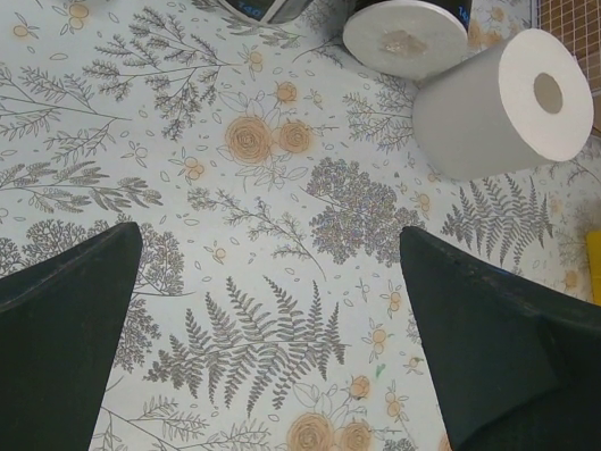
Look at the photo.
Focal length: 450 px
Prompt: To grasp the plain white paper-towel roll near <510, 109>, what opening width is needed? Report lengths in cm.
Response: To fit around the plain white paper-towel roll near <510, 109>, the fingers should spread 10.2 cm.

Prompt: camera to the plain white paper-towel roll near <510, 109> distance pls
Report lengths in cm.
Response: The distance from the camera to the plain white paper-towel roll near <510, 109> comes out to 33.6 cm.

